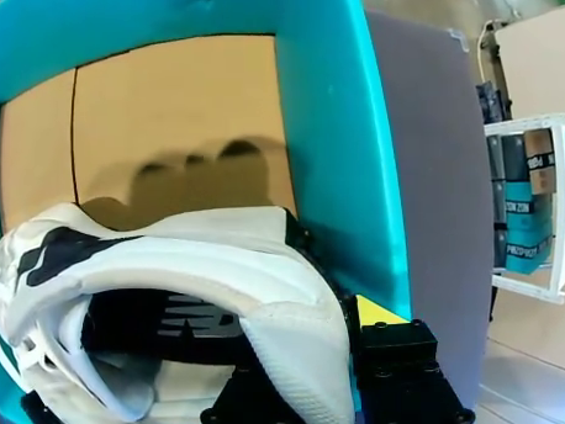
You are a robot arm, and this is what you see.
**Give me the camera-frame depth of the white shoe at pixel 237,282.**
0.070 metres

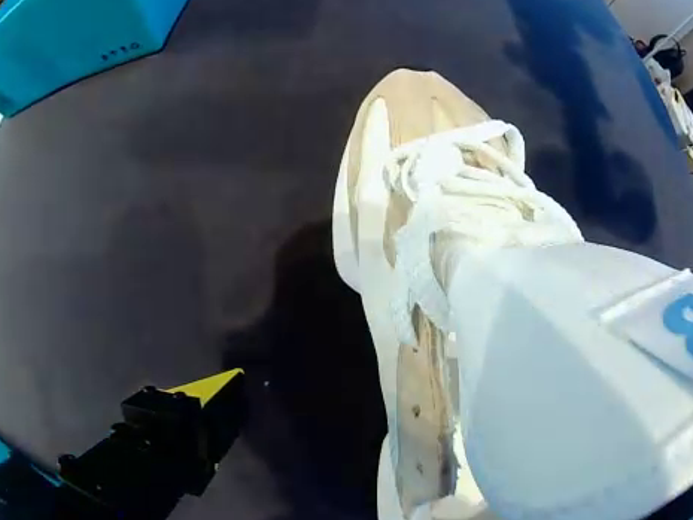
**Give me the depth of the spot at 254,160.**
0.193 metres

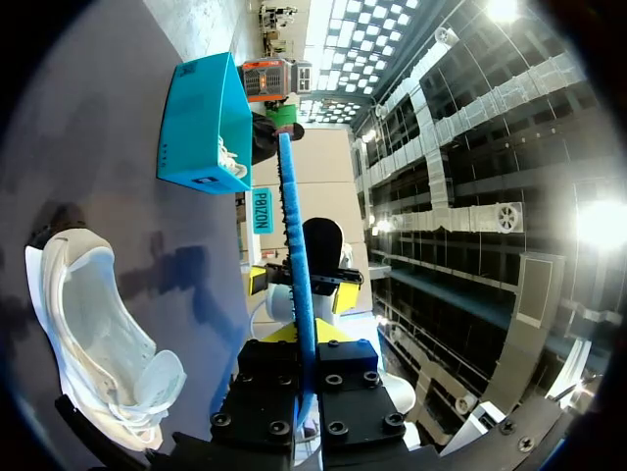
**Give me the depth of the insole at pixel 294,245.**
0.086 metres

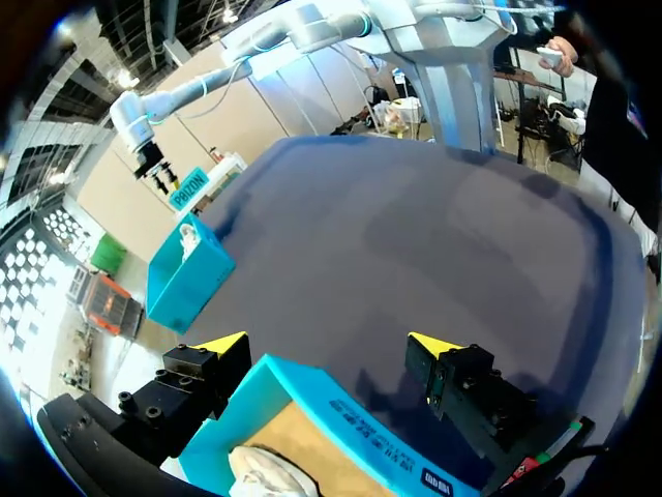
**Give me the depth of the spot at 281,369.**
0.221 metres

